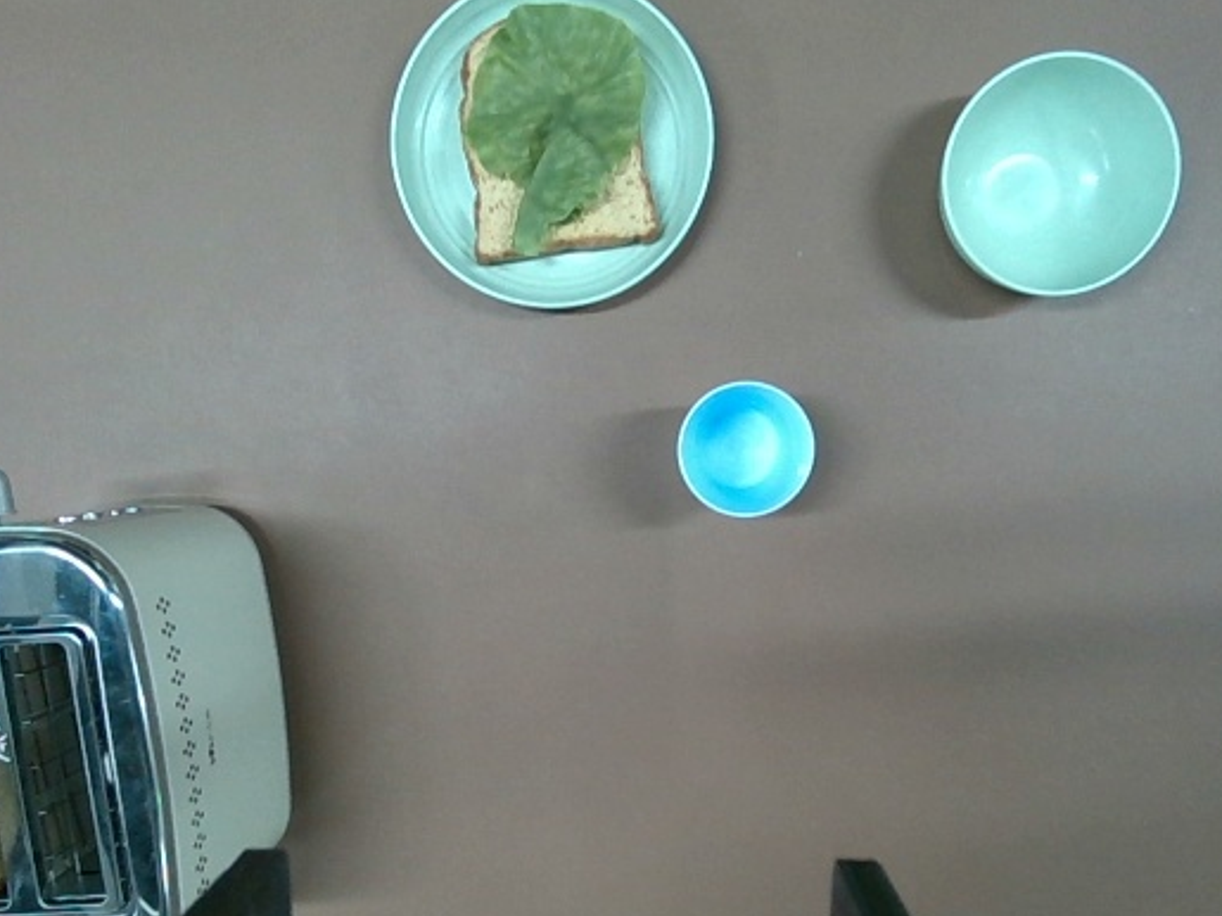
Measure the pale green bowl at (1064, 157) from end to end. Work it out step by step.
Actual size ≈ 13.5 cm
Endpoints: (1060, 53), (1060, 295)
Size in pixels = 295 − 53 = 242 px
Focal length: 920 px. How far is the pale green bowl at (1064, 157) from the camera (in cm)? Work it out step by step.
Depth = focal length × actual size ÷ size in pixels = 920 × 13.5 ÷ 242 = 51.3 cm
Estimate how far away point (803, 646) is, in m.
0.623
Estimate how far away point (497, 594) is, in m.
0.626
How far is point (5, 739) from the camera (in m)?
0.466
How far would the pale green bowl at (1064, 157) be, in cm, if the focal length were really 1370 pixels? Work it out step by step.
Depth = focal length × actual size ÷ size in pixels = 1370 × 13.5 ÷ 242 = 76.4 cm
